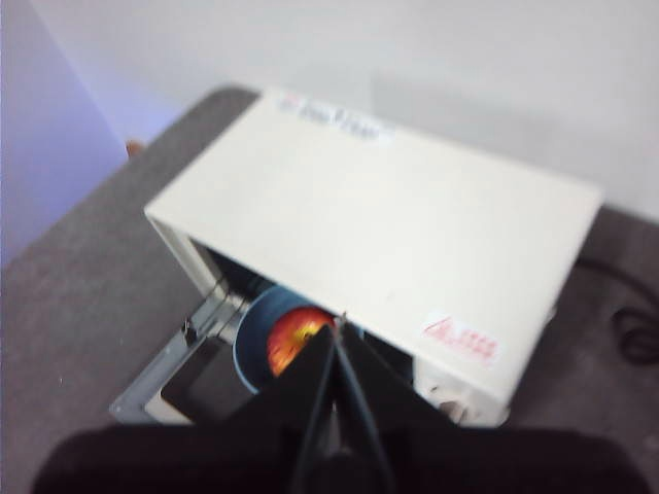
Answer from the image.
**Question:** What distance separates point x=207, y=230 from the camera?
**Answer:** 390 millimeters.

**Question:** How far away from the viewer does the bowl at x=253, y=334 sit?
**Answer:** 429 millimeters.

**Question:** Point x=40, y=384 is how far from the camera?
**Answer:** 566 millimeters.

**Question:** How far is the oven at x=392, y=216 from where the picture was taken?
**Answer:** 374 millimeters.

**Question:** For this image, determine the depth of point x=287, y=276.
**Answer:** 351 millimeters.

